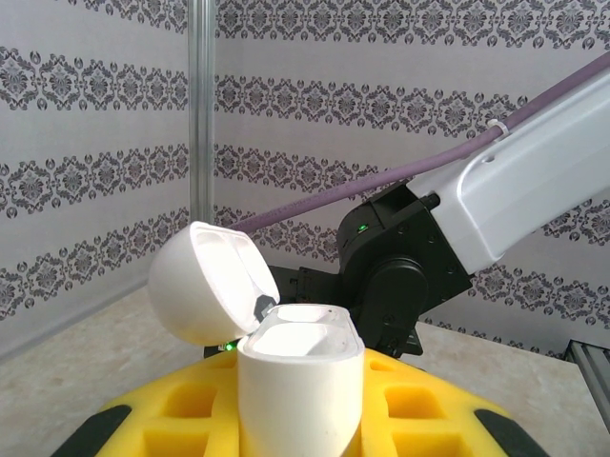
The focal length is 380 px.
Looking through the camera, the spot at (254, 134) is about 0.738 m away.
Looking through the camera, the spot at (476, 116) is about 0.579 m away.
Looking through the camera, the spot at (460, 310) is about 0.674 m away.
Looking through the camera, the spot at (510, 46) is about 0.538 m away.
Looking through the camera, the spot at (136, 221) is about 0.680 m away.
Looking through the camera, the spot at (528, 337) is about 0.640 m away.
